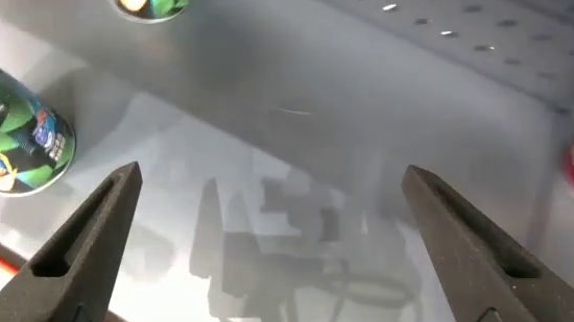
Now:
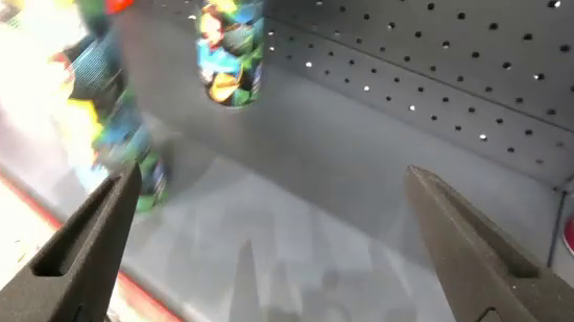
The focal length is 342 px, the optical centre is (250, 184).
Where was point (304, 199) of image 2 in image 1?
[257, 146]
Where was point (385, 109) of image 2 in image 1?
[359, 12]
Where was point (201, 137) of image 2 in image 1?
[114, 66]
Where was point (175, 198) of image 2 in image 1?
[85, 159]
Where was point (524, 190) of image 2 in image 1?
[523, 113]
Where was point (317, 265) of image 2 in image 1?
[277, 232]
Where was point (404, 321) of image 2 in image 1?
[382, 292]
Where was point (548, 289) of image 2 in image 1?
on the gripper
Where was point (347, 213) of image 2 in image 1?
[312, 160]
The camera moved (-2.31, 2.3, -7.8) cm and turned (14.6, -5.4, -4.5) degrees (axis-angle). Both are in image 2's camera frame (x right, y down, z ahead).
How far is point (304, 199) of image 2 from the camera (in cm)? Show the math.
In image 1: (257, 146)
Lens distortion: small
With the camera's turn undone = (257, 146) rotated by (-14.6, 5.4, 4.5) degrees = (289, 236)
Shift in y = 236 - 199 = 37 px
Pixels from centre = 236 - 184 = 52 px
Depth = (focal length · move down - pixels from centre · move ahead) / shift = (342 · 2.3 - 52 · (-7.8)) / 37 = (786.6 - (-405.6)) / 37 = 1192.2 / 37 = 32.2 cm
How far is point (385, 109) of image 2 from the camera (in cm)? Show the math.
In image 1: (359, 12)
Lens distortion: small
With the camera's turn undone = (359, 12) rotated by (-14.6, 5.4, 4.5) degrees = (394, 116)
Shift in x = 394 - 385 = 9 px, too small to triangulate
Estimated depth ≈ 39.3 cm
